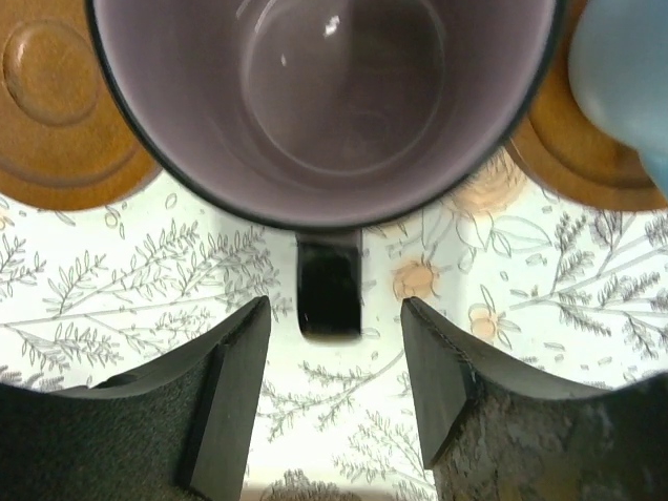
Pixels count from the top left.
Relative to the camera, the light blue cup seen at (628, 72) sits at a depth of 0.11 m.
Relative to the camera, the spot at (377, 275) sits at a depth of 0.18 m.
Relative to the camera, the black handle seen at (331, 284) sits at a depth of 0.10 m.
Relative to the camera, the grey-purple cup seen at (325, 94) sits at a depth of 0.16 m.
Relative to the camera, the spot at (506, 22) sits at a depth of 0.09 m.
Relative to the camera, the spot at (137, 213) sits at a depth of 0.18 m.
